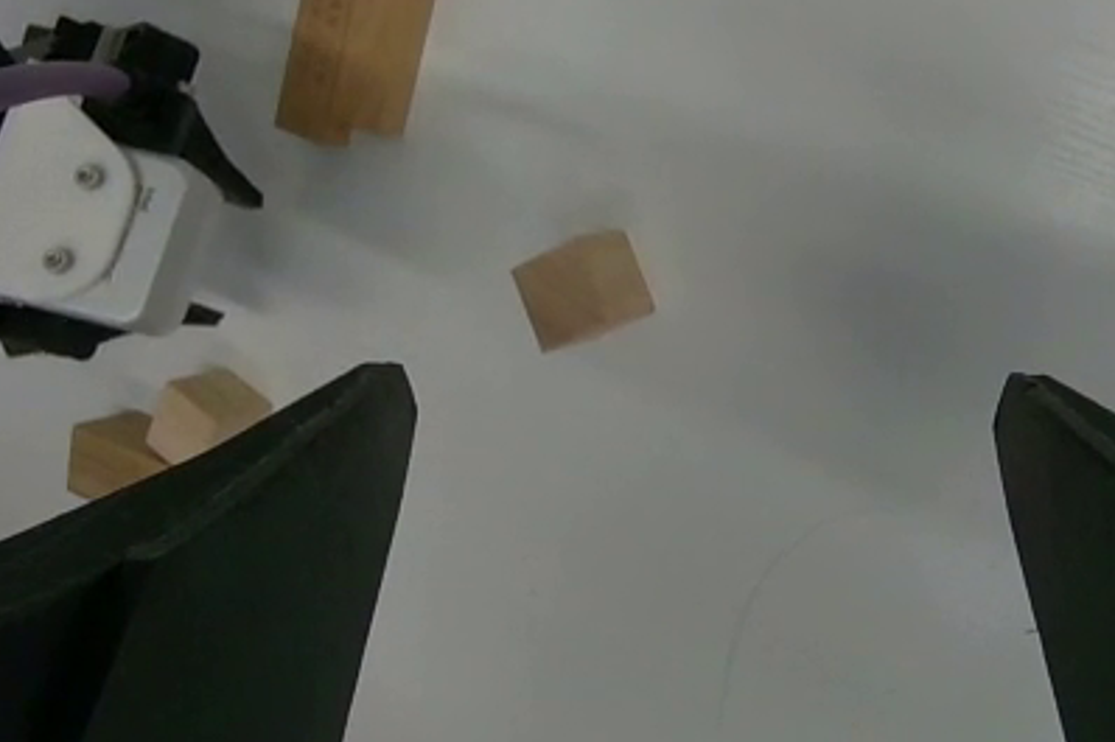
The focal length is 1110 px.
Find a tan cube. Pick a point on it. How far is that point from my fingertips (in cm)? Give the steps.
Where the fingertips would meet: at (694, 403), depth: about 14.9 cm
Tan cube: at (586, 287), depth: about 34.5 cm
Forward = object depth - fingertip depth = 34.5 - 14.9 = 19.6 cm
Right of the fingertips: about -3.7 cm
Down from the fingertips: about -0.8 cm
Distance = sqrt(forward^2 + right^2 + down^2) = sqrt(19.6^2 + (-3.7)^2 + (-0.8)^2) = 20.0 cm
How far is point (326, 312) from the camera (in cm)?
42.6
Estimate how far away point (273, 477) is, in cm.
10.5
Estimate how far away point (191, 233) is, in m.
0.274
